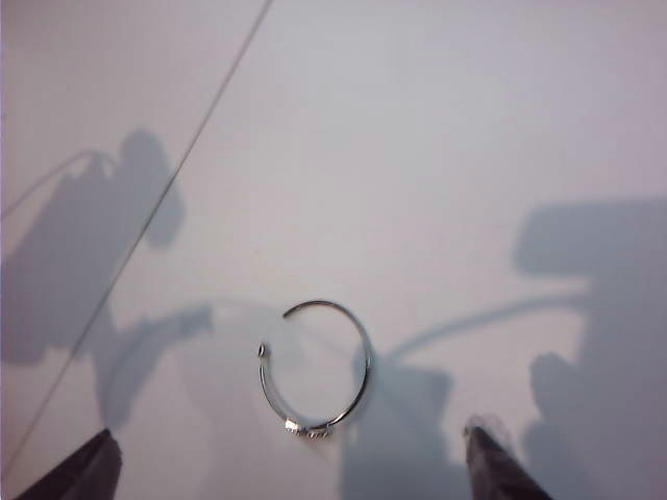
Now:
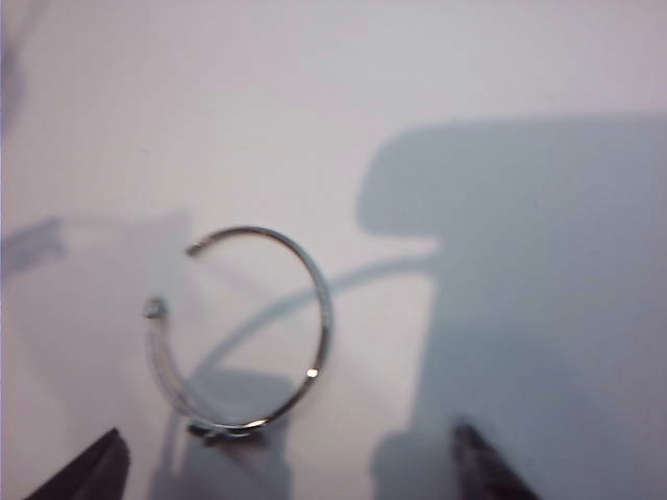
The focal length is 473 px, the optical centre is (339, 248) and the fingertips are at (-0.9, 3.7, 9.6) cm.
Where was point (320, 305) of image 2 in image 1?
[365, 351]
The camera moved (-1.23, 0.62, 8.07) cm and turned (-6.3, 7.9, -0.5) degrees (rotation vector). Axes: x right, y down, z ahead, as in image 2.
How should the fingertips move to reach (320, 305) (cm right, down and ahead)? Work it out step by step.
Match in image 1: (365, 351)
Lens distortion: small
With the camera's turn undone = (365, 351) rotated by (6.3, -7.9, 0.5) degrees = (299, 298)
Disparity in x = 299 - 320 = -21 px
Pixels from centre = 299 - 339 = -40 px
Depth = (focal length * move right - pixels from centre * move ahead) / disparity = (473 * (-1.23) - (-40) * 8.07) / (-21) = (-581.79 - (-322.8)) / (-21) = -258.99 / (-21) = 12.3 cm
Right of the camera = (x - centre x) * depth / focal length = (320 - 339) * 12.3 / 473 = -0.5 cm
Down from the camera = (y - centre y) * depth / focal length = (305 - 248) * 12.3 / 473 = 1.5 cm
From the fingertips = (right, down, depth) - fingertips = (-0.5, 1.5, 12.3) - (-0.9, 3.7, 9.6) = (0.4, -2.2, 2.7) cm
Between the fingers? no
